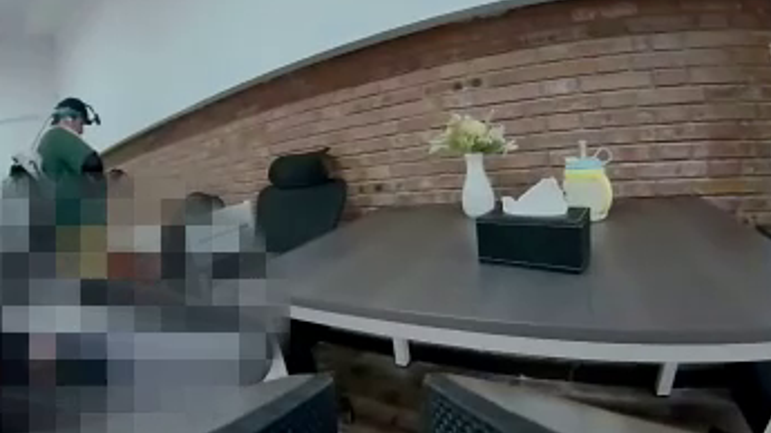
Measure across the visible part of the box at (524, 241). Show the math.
Actual size: about 21.5 cm
Edges: (477, 241), (591, 241)
Size in the image = 591 - 477 = 114 px
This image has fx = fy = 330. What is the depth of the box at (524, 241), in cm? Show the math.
Depth = focal length * actual size / size in the image = 330 * 21.5 / 114 = 62.2 cm
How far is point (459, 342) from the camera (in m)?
0.49
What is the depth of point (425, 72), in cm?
120.7
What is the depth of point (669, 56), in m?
0.82
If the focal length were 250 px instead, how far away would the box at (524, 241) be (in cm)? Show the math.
Depth = focal length * actual size / size in the image = 250 * 21.5 / 114 = 47.1 cm
